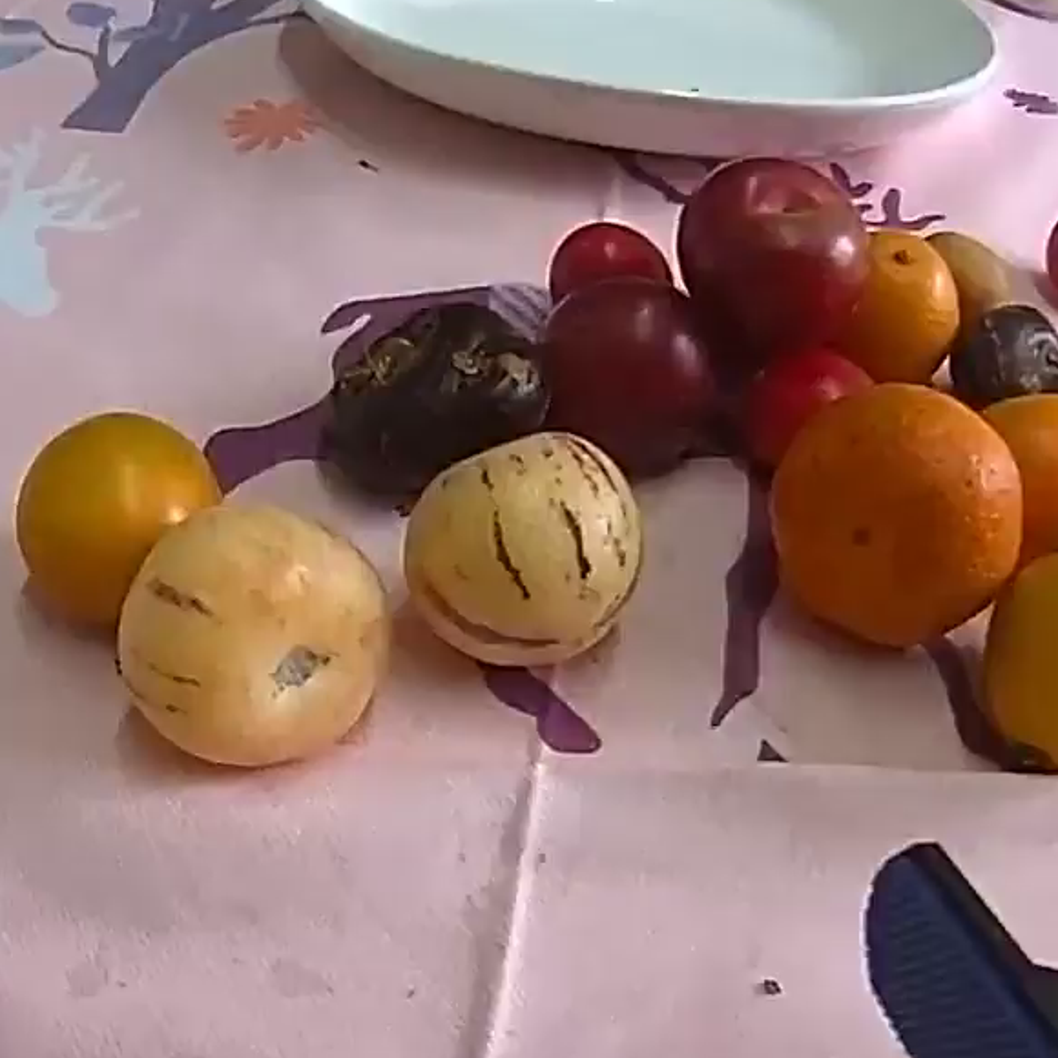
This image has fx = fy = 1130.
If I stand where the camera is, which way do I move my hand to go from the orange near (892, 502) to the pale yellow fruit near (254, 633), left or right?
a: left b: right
a

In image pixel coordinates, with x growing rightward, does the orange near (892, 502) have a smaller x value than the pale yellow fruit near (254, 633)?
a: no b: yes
a

